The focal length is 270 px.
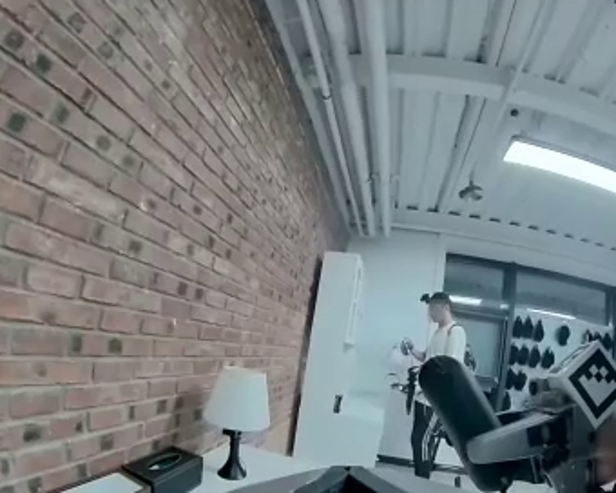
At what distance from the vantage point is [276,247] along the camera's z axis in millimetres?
1428

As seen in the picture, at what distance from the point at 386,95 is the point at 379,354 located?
228.0 cm

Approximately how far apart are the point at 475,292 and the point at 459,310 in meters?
0.335

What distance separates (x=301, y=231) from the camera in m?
1.768

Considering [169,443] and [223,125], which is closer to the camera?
[169,443]

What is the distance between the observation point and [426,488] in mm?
66

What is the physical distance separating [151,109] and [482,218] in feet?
10.969

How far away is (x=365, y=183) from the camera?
7.355 ft

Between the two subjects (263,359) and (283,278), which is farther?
(283,278)

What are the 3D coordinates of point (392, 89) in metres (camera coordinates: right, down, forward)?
(0.538, -1.101, 1.817)

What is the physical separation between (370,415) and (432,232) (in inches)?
87.80

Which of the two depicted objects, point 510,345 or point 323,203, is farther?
point 510,345

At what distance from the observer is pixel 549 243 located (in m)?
2.695

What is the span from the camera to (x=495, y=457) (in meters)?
0.159

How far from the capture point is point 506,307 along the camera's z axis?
2.803 meters

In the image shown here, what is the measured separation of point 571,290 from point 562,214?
123.0 cm

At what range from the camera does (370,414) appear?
5.536 ft

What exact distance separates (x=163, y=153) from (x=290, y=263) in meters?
1.012

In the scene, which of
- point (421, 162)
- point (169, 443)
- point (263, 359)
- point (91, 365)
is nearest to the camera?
point (91, 365)

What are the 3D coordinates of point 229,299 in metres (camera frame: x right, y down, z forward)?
(-0.308, 0.197, 1.040)

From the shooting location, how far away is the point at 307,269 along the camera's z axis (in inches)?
74.96

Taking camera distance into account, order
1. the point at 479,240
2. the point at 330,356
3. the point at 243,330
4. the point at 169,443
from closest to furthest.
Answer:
1. the point at 169,443
2. the point at 243,330
3. the point at 330,356
4. the point at 479,240

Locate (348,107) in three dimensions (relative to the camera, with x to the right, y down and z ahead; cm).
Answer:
(21.4, -80.1, 156.8)
